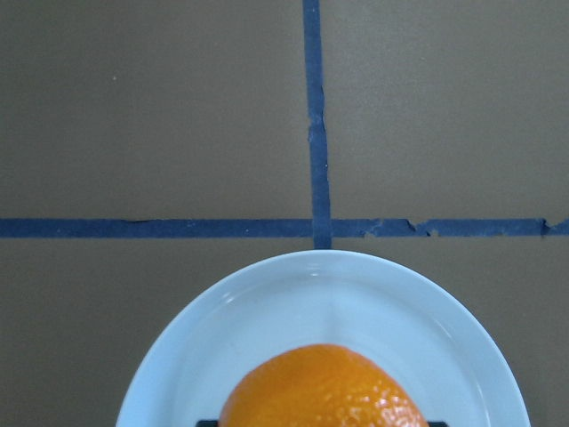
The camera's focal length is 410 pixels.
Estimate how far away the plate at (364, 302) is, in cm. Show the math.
Real size ~ 15.7 cm
Opposite edges: (158, 338), (491, 338)
Apparent size = 491 - 158 = 333 px
Distance from the camera = focal length * real size / apparent size = 410 * 15.7 / 333 = 19.3 cm
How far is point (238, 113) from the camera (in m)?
0.223
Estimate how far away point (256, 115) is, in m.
0.224
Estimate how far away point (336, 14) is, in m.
0.239
